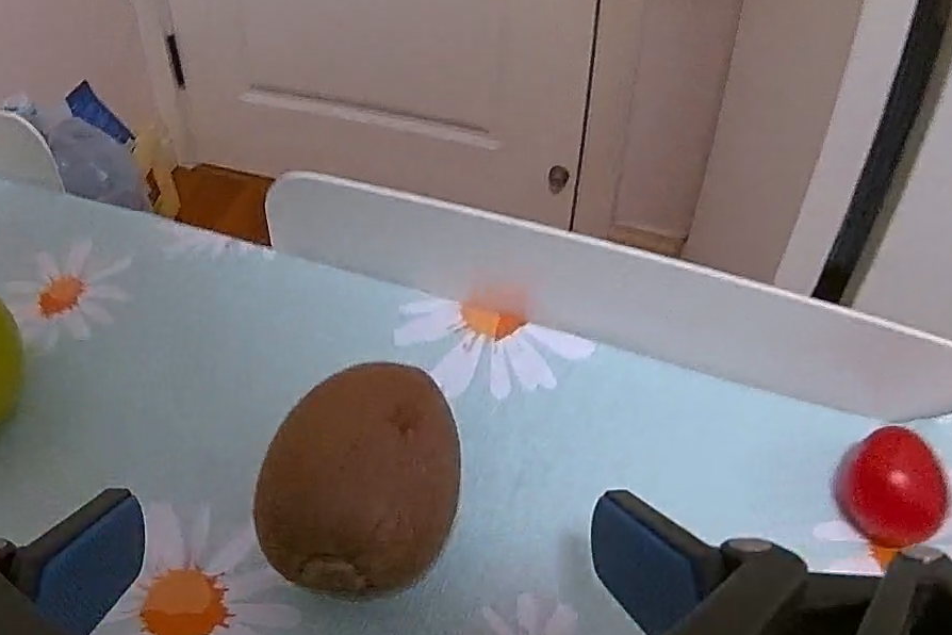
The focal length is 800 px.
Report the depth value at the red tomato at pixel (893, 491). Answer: About 17.7 cm from the camera.
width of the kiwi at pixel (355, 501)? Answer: 4.8 cm, roughly.
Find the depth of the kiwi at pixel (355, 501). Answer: 17.8 cm.
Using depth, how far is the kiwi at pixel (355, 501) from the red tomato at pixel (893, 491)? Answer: It's about 14.5 cm.
